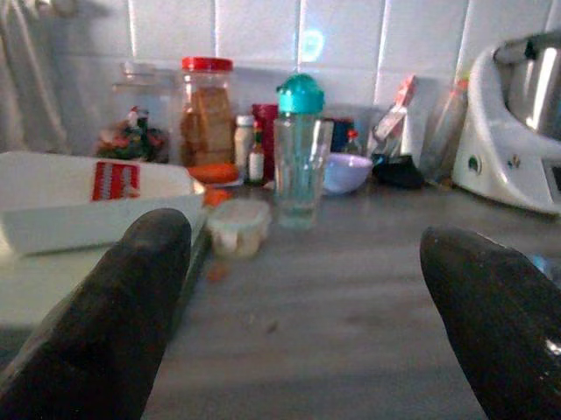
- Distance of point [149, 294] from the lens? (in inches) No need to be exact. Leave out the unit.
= 3
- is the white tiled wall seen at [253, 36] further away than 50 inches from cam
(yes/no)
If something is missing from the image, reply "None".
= No
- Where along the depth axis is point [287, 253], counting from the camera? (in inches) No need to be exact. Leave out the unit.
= 16
